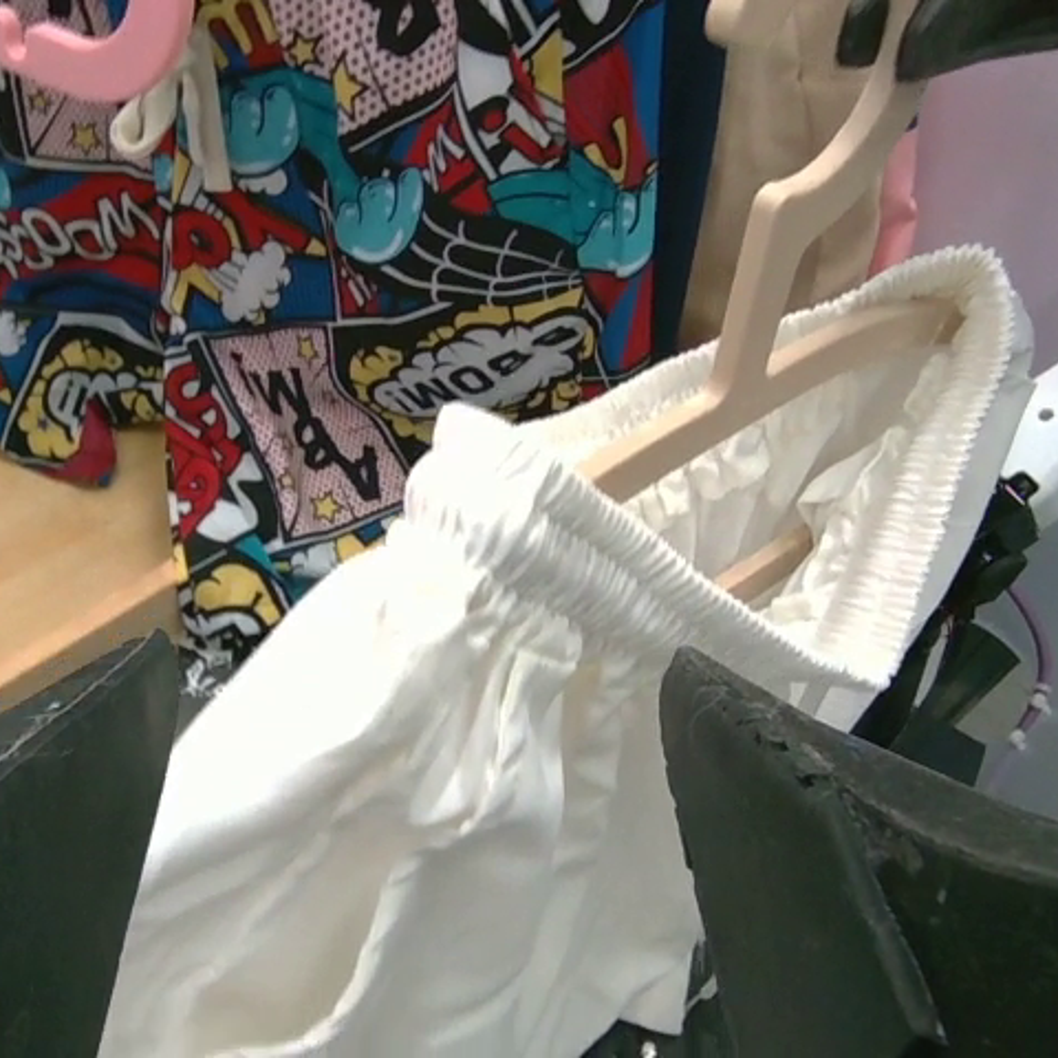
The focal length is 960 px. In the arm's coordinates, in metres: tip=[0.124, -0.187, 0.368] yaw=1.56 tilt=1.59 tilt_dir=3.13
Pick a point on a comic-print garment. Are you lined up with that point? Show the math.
Comic-print garment: pixel (406, 274)
Spot straight below the gripper: (384, 816)
Error right in the picture ≈ 0.008 m
Error up in the picture ≈ 0.339 m
Picture right, in the arm's axes = (cos(yaw), sin(yaw)) = (cos(1.56), sin(1.56)) = (0.011, 1.000)
Picture up, in the arm's axes = (-sin(yaw), cos(yaw)) = (-1.000, 0.011)
Move = error right × picture right + error up × picture up = 0.008 × (0.011, 1.000) + 0.339 × (-1.000, 0.011) = (-0.339, 0.012) m
Target = tip + move = (0.124, -0.187) + (-0.339, 0.012) = (-0.215, -0.175) m
Distance to move = √((-0.339)² + 0.012²) = 0.339 m
Lined up (within 0.02 m)? 0.339 ≥ 0.02, so no
